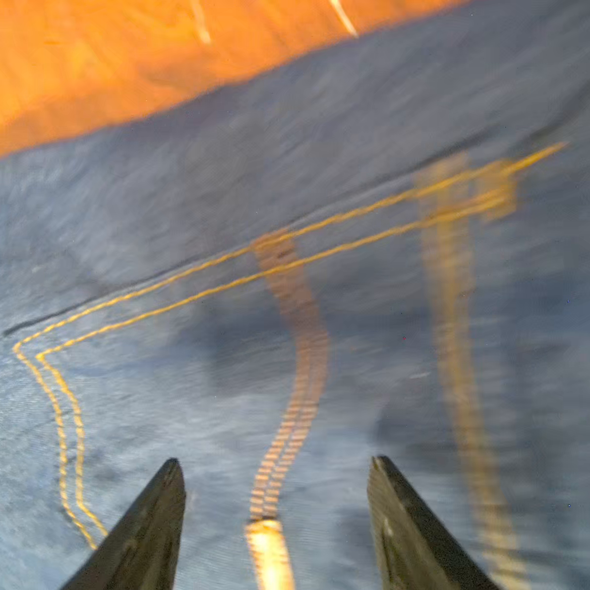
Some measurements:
What is the lateral distance, with direction, from the gripper tips to the back pocket near column 181, row 398? left by 3.5 centimetres
Camera distance of the back pocket near column 181, row 398? 12.5 centimetres
